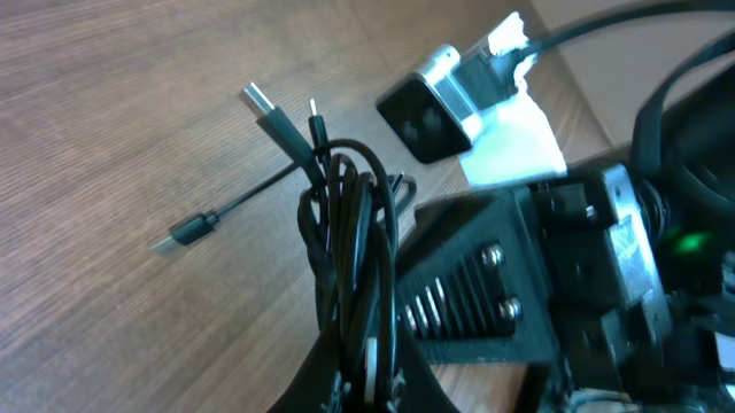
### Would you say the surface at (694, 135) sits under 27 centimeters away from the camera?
yes

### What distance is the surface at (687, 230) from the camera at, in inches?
6.0

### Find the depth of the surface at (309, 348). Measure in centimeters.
27.1

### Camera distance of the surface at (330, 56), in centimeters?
35.5

